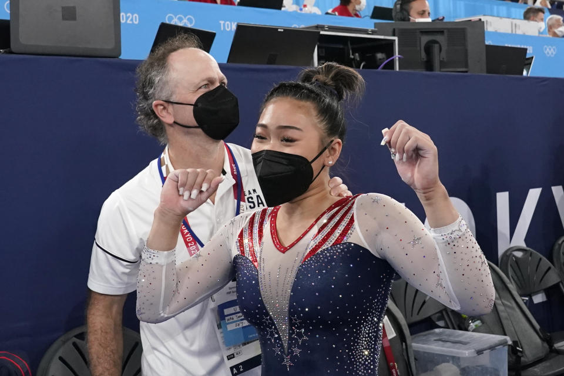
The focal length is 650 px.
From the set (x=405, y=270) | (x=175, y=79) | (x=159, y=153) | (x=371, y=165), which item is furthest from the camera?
(x=371, y=165)

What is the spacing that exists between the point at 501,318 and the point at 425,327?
1.66ft

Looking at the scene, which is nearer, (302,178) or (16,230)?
(302,178)

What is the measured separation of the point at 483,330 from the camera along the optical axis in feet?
13.7

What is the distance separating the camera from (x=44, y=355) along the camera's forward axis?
2.66 m

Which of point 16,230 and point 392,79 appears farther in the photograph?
point 392,79

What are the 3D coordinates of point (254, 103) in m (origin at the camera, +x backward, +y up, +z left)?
(-3.44, 0.45, 0.15)

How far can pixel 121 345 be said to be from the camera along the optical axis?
2416mm

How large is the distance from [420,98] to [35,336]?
2.74 metres

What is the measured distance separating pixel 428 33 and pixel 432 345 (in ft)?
8.68

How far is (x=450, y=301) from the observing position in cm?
159

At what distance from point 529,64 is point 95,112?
489 cm

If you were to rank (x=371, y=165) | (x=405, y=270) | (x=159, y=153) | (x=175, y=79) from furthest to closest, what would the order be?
1. (x=371, y=165)
2. (x=159, y=153)
3. (x=175, y=79)
4. (x=405, y=270)

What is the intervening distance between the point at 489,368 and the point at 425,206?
2.49 metres

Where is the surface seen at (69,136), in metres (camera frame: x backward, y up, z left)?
(-2.79, 0.22, 0.91)

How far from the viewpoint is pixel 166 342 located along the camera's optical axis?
2.29 m

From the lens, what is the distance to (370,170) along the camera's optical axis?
13.2 ft

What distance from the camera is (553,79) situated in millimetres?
5031

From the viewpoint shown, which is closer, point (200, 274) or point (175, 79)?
point (200, 274)

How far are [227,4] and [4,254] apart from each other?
4669mm

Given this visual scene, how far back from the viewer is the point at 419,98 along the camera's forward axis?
4.24 m

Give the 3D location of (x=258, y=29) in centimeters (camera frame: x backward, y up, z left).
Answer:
(-404, 98, 15)

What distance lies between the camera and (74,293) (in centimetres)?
282
